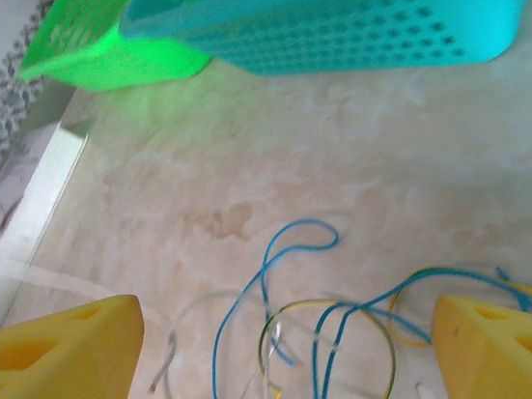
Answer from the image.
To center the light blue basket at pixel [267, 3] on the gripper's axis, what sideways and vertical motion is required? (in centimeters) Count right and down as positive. -0.7, -6.7
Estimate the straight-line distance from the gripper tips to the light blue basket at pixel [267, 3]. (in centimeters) 11.8
